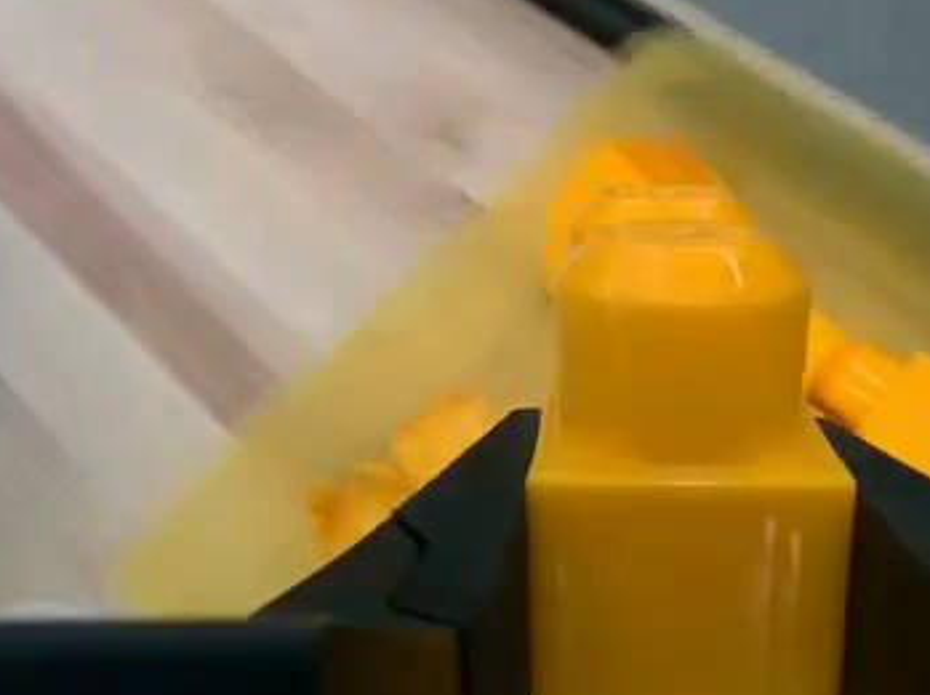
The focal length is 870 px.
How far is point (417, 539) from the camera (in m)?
0.071
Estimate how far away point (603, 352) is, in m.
0.084
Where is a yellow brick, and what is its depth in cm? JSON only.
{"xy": [675, 459], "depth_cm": 8.4}
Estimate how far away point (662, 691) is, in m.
0.085
